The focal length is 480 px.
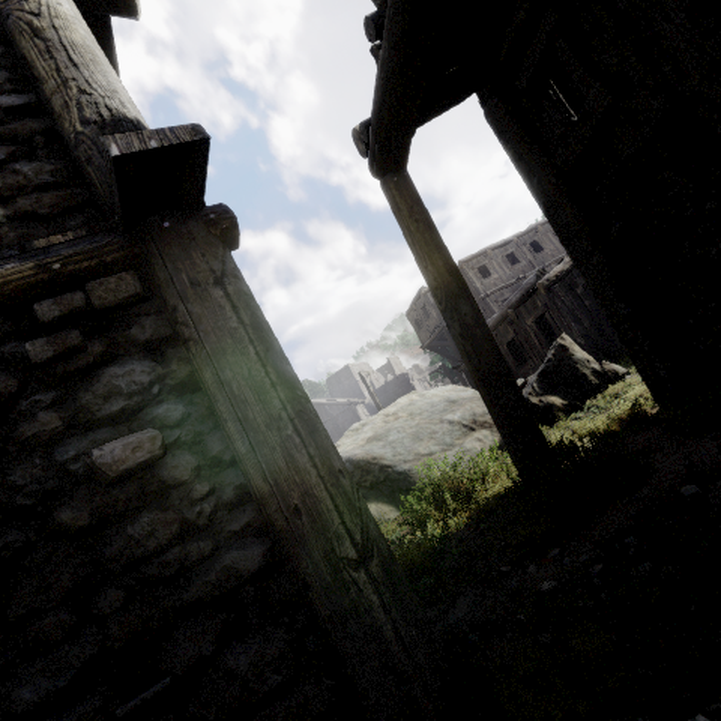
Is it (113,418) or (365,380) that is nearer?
(113,418)

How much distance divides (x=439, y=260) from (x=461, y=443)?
5.76 meters

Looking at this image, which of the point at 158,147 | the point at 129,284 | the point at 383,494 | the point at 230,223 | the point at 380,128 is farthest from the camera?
the point at 383,494

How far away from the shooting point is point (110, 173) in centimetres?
234

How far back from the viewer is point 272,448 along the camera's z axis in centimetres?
245

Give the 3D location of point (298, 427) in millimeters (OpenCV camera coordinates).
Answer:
(-324, 343, 2539)

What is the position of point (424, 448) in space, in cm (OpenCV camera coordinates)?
(138, 187, 1071)

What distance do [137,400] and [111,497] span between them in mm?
471

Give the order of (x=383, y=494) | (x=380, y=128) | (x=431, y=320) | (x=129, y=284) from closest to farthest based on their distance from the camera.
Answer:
(x=129, y=284) < (x=380, y=128) < (x=383, y=494) < (x=431, y=320)

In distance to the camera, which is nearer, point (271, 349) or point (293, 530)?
point (293, 530)

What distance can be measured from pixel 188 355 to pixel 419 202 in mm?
4444

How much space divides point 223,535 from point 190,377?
811 mm

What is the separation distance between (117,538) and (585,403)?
9.74 m

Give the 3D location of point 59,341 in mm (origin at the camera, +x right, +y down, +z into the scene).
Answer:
(-1538, -97, 2390)

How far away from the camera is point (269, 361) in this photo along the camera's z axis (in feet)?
8.61

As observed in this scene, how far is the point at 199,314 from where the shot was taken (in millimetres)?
2567

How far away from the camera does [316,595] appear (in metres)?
2.37

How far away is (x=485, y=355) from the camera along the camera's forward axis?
5.84 metres

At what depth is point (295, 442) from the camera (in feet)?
8.16

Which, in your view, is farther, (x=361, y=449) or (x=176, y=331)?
(x=361, y=449)

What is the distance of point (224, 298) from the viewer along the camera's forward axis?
263 centimetres

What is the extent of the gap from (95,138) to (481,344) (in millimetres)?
4518

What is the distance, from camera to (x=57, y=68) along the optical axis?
9.58 ft
